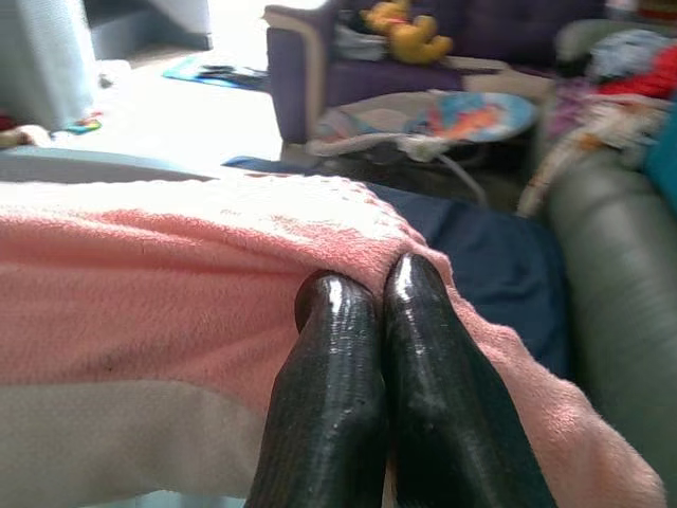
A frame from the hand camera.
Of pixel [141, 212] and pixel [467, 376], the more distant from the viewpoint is pixel [141, 212].
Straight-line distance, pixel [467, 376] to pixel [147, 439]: 8.3 centimeters.
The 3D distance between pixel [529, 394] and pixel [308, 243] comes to 6.5 centimeters.
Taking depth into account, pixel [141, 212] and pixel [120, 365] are 3.9 centimeters apart.
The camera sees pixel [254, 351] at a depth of 10.1 centimeters.
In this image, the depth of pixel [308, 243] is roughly 9.1 centimeters.
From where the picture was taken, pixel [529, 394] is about 10.5 centimeters away.
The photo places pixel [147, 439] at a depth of 10.4 centimeters.
